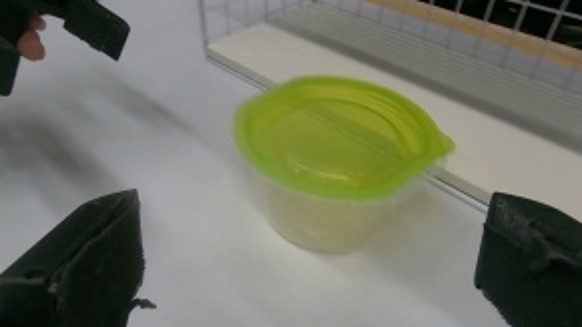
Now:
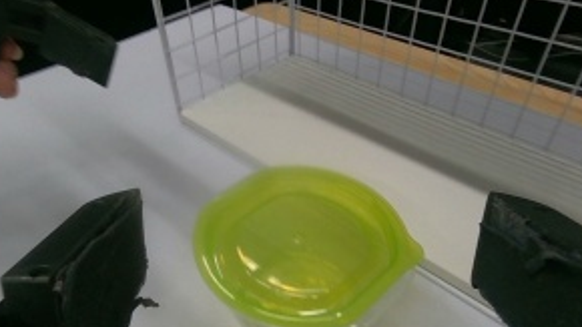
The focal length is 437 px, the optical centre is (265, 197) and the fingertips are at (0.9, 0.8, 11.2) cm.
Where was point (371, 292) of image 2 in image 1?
[402, 174]
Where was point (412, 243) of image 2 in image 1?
[444, 138]
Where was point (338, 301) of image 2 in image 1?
[370, 180]
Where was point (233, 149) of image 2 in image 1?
[259, 79]
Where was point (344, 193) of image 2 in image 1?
[376, 100]
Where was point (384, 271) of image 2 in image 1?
[416, 158]
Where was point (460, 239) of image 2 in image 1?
[480, 158]
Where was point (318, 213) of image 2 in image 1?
[349, 116]
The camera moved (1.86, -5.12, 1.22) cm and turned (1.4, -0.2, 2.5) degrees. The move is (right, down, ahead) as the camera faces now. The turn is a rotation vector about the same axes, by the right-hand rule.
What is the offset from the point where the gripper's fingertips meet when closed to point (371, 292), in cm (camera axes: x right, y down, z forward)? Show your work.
Match in image 1: (402, 174)
Lens distortion: small
With the camera's turn undone = (402, 174) rotated by (-1.4, 0.2, -2.5) degrees = (403, 179)
Disparity in y = 179 - 292 = -113 px
Pixels from centre = 179 - 197 = -18 px
Depth = (focal length * move down - pixels from centre * move ahead) / disparity = (437 * (-5.12) - (-18) * 1.22) / (-113) = (-2237.44 - (-21.96)) / (-113) = -2215.48 / (-113) = 19.6 cm
Right of the camera = (x - centre x) * depth / focal length = (371 - 265) * 19.6 / 437 = 4.8 cm
Down from the camera = (y - centre y) * depth / focal length = (292 - 197) * 19.6 / 437 = 4.3 cm
From the fingertips = (right, down, depth) - fingertips = (4.8, 4.3, 19.6) - (0.9, 0.8, 11.2) = (3.9, 3.5, 8.4) cm
Between the fingers? no
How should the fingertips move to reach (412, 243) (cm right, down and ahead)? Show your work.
Match in image 1: (444, 138)
Lens distortion: small
With the camera's turn undone = (444, 138) rotated by (-1.4, 0.2, -2.5) degrees = (443, 141)
Disparity in y = 141 - 243 = -102 px
Pixels from centre = 141 - 197 = -56 px
Depth = (focal length * move down - pixels from centre * move ahead) / disparity = (437 * (-5.12) - (-56) * 1.22) / (-102) = (-2237.44 - (-68.32)) / (-102) = -2169.12 / (-102) = 21.3 cm
Right of the camera = (x - centre x) * depth / focal length = (412 - 265) * 21.3 / 437 = 7.2 cm
Down from the camera = (y - centre y) * depth / focal length = (243 - 197) * 21.3 / 437 = 2.2 cm
From the fingertips = (right, down, depth) - fingertips = (7.2, 2.2, 21.3) - (0.9, 0.8, 11.2) = (6.3, 1.4, 10.1) cm
Between the fingers? no
